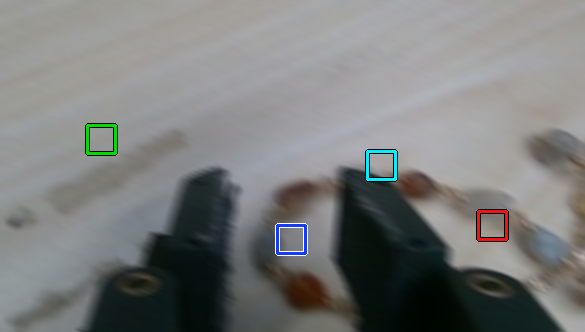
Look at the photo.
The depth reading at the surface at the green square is 12.8 centimeters.
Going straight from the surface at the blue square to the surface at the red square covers 5.4 centimeters.
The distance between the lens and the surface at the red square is 13.1 centimeters.
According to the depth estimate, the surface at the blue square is 12.2 centimeters from the camera.
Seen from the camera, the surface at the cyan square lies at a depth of 13.6 centimeters.
